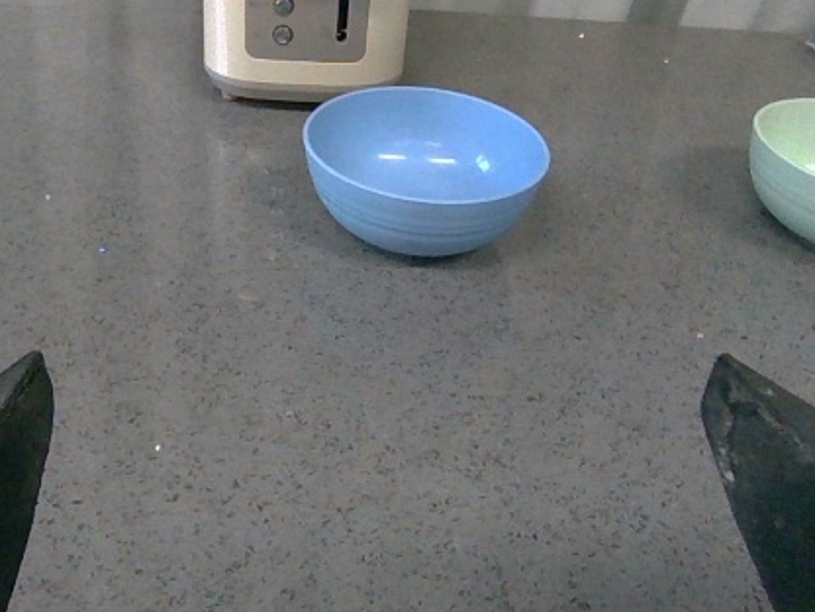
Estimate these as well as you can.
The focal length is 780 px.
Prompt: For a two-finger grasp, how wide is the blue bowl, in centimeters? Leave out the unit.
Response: 12.9

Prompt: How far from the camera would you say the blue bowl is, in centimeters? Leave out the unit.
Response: 48.9

